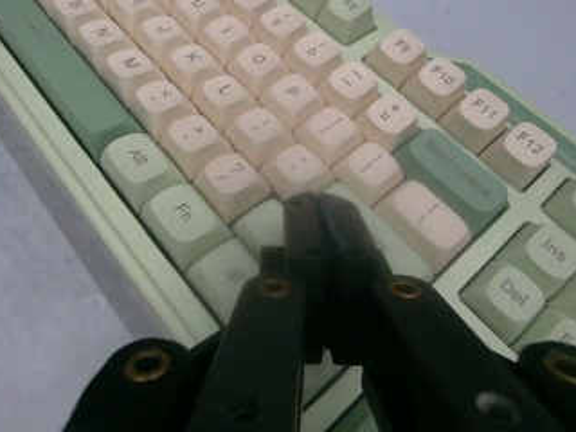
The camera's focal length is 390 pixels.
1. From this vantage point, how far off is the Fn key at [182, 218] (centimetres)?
10.8cm
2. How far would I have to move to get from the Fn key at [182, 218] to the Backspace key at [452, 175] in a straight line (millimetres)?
83mm
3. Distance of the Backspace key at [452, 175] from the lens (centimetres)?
12.3cm
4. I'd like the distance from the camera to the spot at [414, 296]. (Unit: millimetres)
71mm
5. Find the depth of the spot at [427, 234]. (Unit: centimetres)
11.5cm
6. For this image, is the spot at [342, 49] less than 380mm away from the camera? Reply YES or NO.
YES
